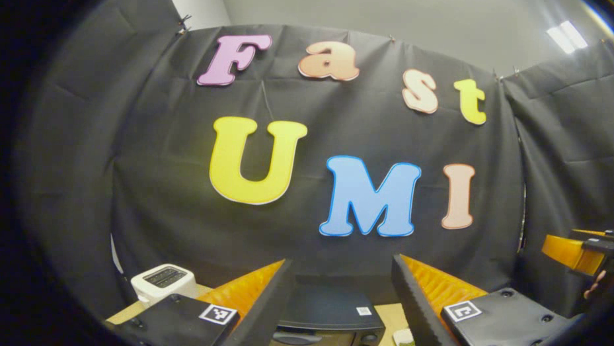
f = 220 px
Q: Judging from the image, how far is the spot at pixel (478, 260) from the spot at pixel (240, 159)? (Unit: inches) No need to be exact. Tell me briefly.
A: I'd say 46 inches.
Q: depth from camera for the spot at pixel (383, 143)
(Unit: inches) No need to be exact. Tell me briefly.
A: Roughly 29 inches from the viewpoint.
Q: What depth would a depth sensor at the camera report for the spot at pixel (478, 260)? (Unit: inches) No need to be exact. Tell me briefly.
A: The spot at pixel (478, 260) sits about 27 inches away.
